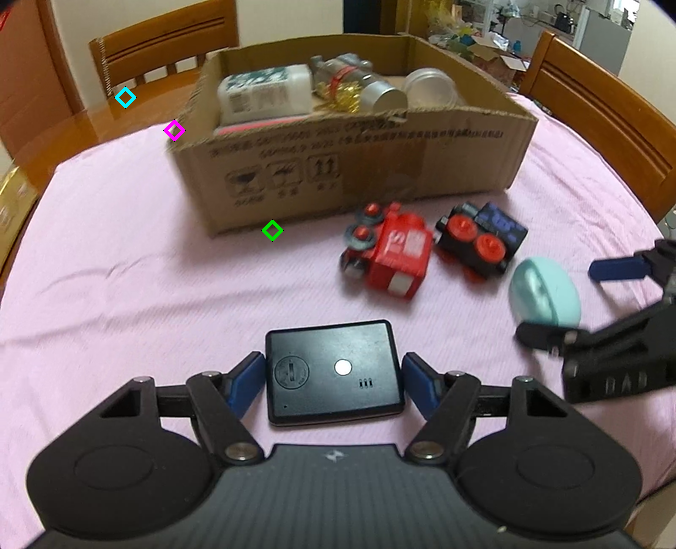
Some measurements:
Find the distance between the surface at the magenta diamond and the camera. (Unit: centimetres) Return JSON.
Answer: {"estimate_cm": 15.5}
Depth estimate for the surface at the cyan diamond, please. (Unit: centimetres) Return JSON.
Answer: {"estimate_cm": 40.1}
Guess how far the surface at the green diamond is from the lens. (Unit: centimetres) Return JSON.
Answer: {"estimate_cm": 21.1}
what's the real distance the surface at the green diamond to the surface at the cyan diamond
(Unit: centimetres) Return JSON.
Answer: {"estimate_cm": 48.9}
